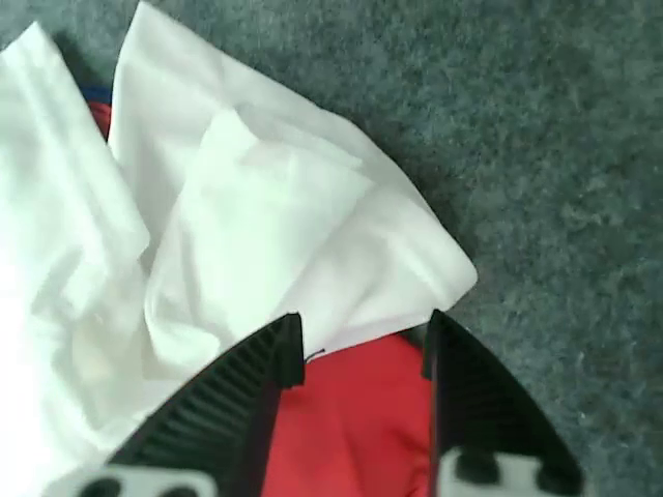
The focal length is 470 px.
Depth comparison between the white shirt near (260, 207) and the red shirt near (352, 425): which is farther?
red shirt

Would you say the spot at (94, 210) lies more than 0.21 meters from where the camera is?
No

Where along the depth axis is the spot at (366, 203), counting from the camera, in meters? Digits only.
0.149

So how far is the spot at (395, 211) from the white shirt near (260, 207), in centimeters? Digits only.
4.6

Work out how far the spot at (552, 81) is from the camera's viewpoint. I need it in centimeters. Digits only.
17.1

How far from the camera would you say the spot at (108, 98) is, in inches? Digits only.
7.2

